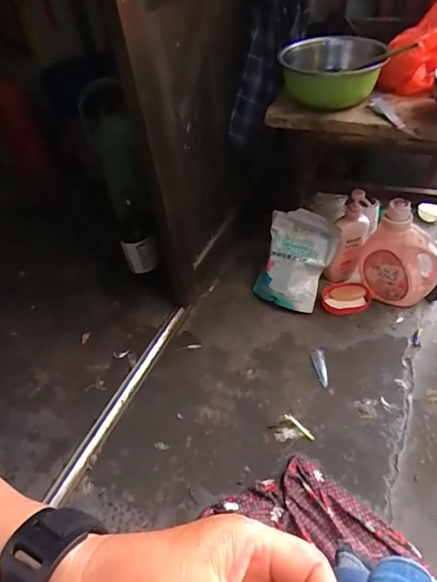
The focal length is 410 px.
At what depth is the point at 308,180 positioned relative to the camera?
1.110 metres

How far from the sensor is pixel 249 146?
41.68 inches

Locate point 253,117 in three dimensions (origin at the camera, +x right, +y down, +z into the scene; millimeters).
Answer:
(88, -434, 1016)

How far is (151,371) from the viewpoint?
3.076 feet

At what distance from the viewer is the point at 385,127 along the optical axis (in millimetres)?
752

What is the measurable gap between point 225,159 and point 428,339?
0.660 m

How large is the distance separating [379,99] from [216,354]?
2.087 feet

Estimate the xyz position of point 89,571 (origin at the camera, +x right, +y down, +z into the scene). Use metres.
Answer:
(-0.062, 0.134, 0.194)

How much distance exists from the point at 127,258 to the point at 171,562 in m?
0.950

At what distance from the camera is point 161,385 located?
925 mm

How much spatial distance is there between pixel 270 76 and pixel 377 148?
336 millimetres

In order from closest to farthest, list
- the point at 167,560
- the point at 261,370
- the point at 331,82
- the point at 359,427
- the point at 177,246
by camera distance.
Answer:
the point at 167,560
the point at 331,82
the point at 359,427
the point at 261,370
the point at 177,246

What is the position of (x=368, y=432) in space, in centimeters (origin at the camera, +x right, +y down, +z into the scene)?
(29.8, 28.2, 80.7)

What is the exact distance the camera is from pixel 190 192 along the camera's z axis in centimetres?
94.7

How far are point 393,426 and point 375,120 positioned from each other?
596 mm

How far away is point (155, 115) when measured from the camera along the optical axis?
711 millimetres

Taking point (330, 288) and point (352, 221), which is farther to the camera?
point (330, 288)

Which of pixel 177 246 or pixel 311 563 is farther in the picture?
pixel 177 246

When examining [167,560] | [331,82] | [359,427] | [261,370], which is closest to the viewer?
[167,560]

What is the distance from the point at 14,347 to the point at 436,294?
1091 millimetres

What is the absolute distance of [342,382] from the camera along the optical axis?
2.897ft

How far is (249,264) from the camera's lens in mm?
1130

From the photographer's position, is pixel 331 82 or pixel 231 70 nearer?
pixel 331 82
